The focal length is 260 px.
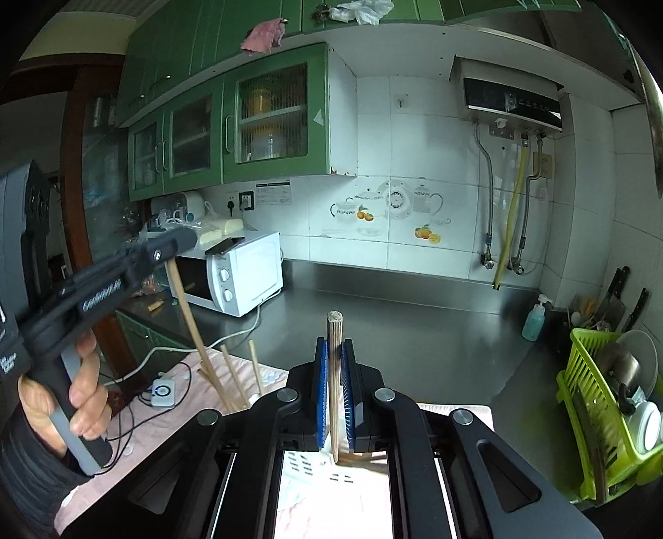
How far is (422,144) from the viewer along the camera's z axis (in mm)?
777

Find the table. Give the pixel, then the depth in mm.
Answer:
(414, 328), 815 mm

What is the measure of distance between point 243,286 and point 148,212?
87.2 centimetres

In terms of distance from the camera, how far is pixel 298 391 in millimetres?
80

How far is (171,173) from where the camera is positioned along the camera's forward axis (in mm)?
809

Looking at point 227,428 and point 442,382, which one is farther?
point 442,382

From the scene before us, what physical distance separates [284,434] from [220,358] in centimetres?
66.7

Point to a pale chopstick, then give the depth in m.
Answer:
(334, 365), 0.121 m

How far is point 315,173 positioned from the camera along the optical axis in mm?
635

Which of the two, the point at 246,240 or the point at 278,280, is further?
the point at 278,280

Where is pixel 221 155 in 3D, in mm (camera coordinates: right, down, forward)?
(-355, -413, 703)

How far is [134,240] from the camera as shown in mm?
1038

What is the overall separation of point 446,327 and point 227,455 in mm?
869

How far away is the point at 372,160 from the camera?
863 millimetres

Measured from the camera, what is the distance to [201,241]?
862 millimetres

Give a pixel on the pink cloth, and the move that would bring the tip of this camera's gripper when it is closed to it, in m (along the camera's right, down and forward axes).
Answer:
(199, 398), offset (-0.308, 0.236, 0.368)

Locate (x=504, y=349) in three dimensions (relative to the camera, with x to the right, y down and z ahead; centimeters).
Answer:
(56.0, 21.6, 66.3)

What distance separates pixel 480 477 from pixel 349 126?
90.1cm

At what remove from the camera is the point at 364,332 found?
805mm
